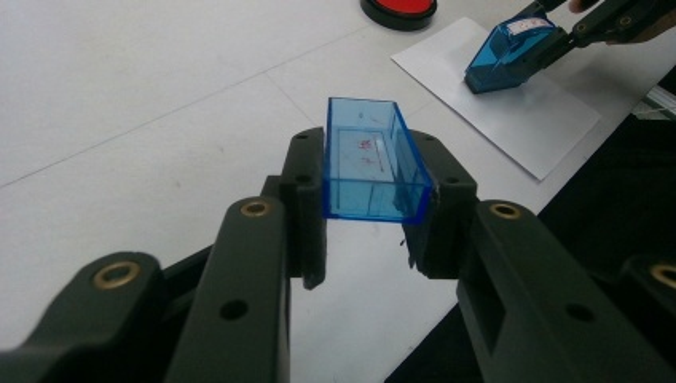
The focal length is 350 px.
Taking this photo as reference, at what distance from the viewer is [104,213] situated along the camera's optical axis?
7.16 inches

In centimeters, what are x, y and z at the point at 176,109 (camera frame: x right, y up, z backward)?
(-10.5, 5.3, -22.2)

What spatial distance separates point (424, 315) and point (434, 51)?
0.216 metres

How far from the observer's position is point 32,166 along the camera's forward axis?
18.8cm

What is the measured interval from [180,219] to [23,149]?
0.099 meters

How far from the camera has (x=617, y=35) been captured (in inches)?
9.14

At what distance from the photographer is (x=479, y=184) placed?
0.231 meters

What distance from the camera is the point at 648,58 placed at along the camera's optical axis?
13.40 inches

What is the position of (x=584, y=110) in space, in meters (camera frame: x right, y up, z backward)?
(0.203, 0.067, -0.283)

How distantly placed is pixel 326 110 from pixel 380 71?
0.208ft

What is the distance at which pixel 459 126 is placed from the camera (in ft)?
0.834

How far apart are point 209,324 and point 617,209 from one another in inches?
11.98

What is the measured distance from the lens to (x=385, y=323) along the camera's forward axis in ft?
0.582

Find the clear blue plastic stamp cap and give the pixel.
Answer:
(370, 163)

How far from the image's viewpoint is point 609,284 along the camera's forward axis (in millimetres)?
69

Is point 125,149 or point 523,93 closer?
point 125,149

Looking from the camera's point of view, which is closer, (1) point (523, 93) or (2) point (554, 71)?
(1) point (523, 93)

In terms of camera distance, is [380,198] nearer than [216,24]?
Yes
